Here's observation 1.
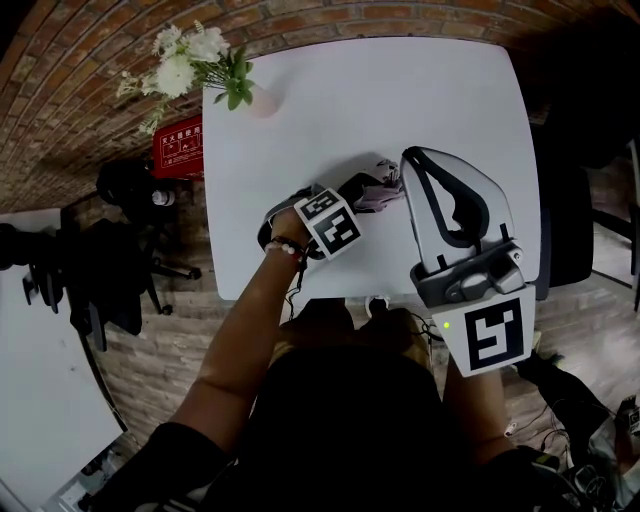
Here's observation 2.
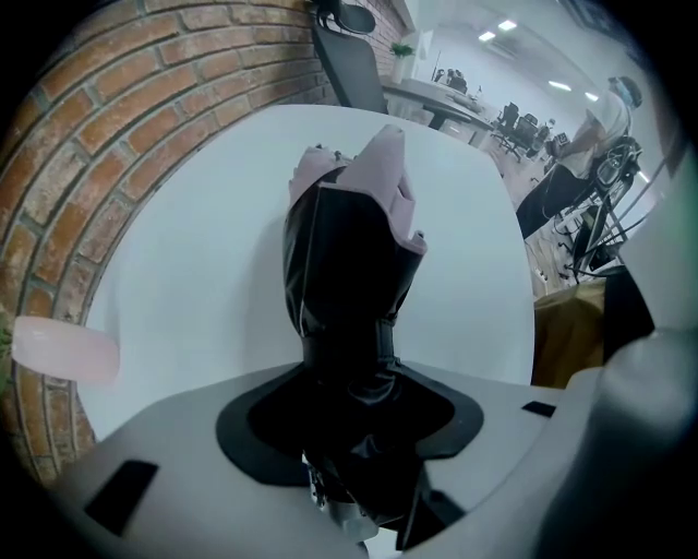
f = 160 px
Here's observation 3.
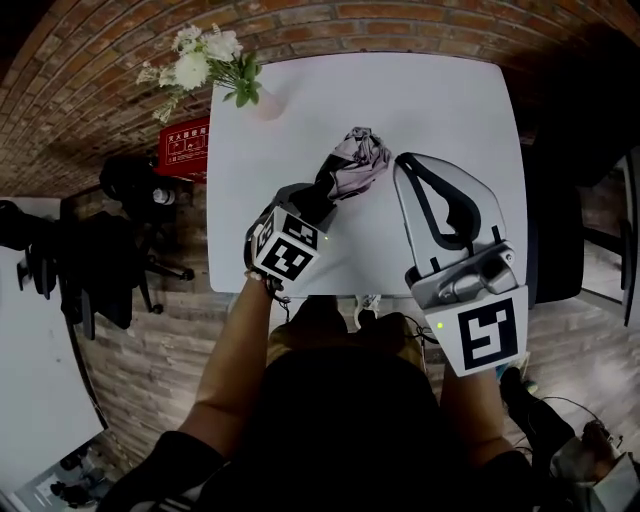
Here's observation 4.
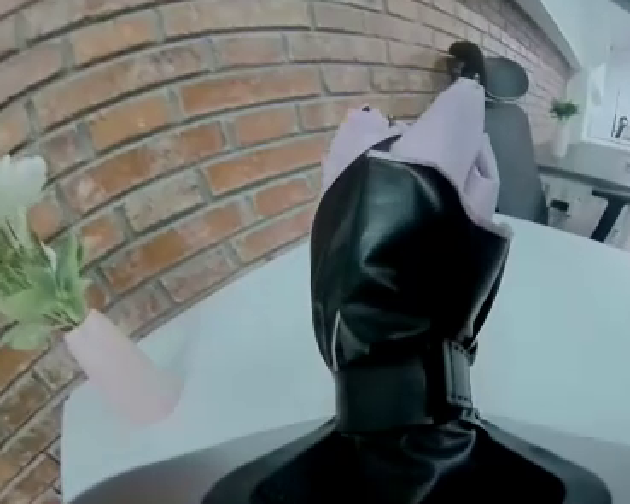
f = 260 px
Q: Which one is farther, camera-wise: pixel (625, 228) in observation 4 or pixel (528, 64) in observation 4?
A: pixel (625, 228) in observation 4
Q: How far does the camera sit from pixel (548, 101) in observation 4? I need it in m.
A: 1.19
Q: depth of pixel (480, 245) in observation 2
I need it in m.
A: 0.17
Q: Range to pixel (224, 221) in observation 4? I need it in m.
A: 0.43
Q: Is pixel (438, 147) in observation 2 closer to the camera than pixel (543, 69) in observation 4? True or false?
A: True
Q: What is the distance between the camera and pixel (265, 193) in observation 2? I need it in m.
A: 0.17
